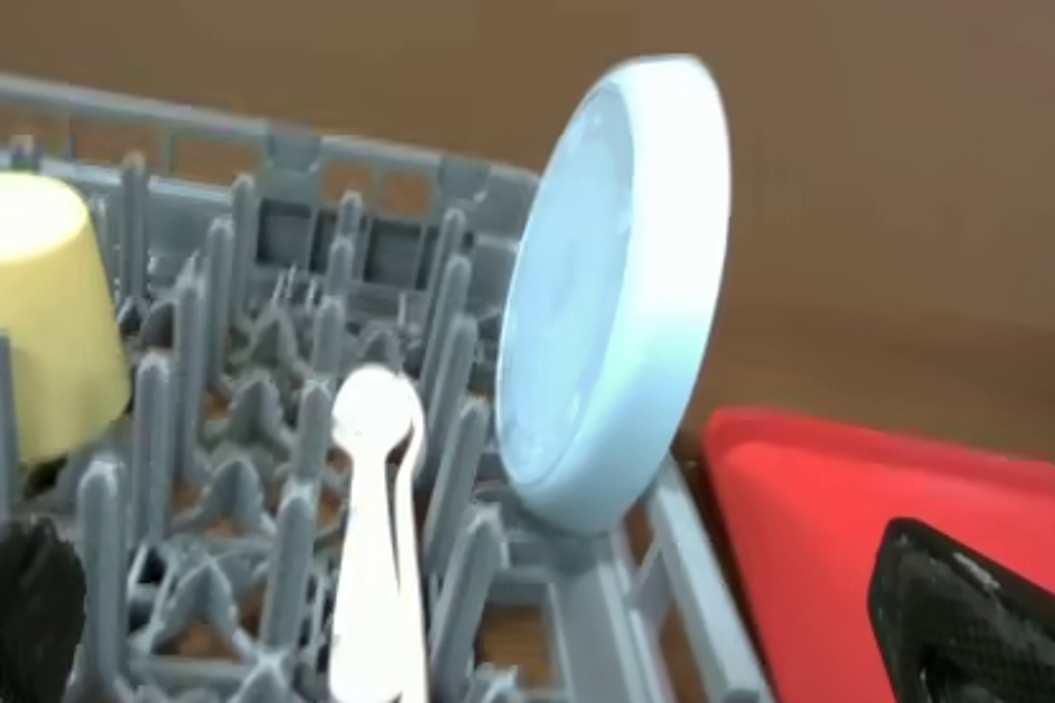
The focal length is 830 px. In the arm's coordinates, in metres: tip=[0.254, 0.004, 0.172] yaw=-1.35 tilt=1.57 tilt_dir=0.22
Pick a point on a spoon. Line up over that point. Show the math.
Spoon: pixel (375, 536)
Where the gripper would land: below the image
Error right in the image ≈ -0.004 m
Error up in the image ≈ 0.152 m
Image right, in the arm's axes = (cos(yaw), sin(yaw)) = (cos(-1.35), sin(-1.35)) = (0.219, -0.976)
Image up, in the arm's axes = (-sin(yaw), cos(yaw)) = (0.976, 0.219)
Move = error right * image right + error up * image up = -0.004 * (0.219, -0.976) + 0.152 * (0.976, 0.219) = (0.147, 0.037) m
Target = tip + move = (0.254, 0.004) + (0.147, 0.037) = (0.401, 0.041) m
Distance to move = sqrt(0.147^2 + 0.037^2) = 0.152 m
Lined up already (within 0.02 m)? 0.152 >= 0.02, so no
